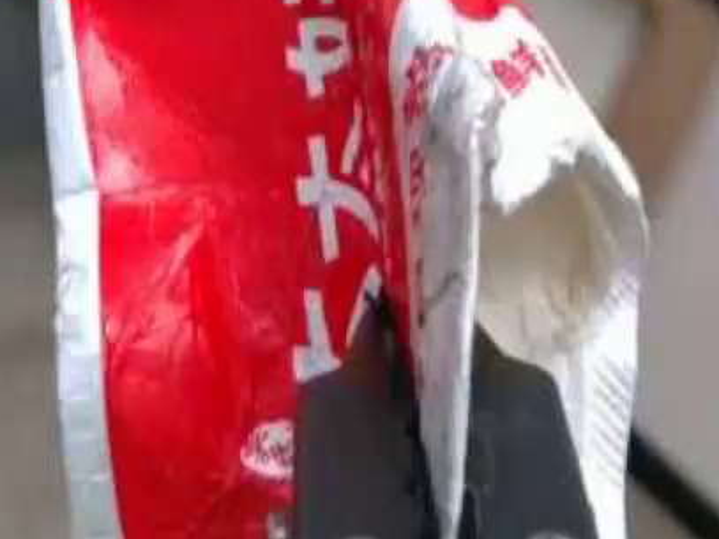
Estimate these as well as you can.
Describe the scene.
A close-up shows a crinkled red and white package with white Japanese-style lettering on the red part. Dark gripper fingers come in from the bottom and pinch a fold of it. The background is blurry, in greys and browns.
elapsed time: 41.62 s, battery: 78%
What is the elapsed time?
The elapsed time is 41.62 s.
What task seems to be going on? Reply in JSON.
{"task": "gripping a package"}
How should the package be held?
Gently but firmly, without tearing it.
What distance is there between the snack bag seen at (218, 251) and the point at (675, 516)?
1106 millimetres.
